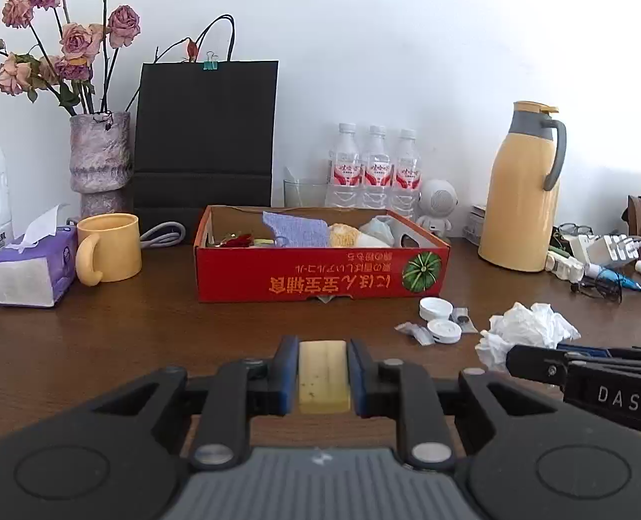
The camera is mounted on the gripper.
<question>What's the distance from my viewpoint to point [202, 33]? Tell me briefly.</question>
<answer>0.611 m, roughly.</answer>
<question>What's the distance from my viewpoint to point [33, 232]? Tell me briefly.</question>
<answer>0.364 m, roughly.</answer>
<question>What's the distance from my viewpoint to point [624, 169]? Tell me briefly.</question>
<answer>0.831 m, roughly.</answer>
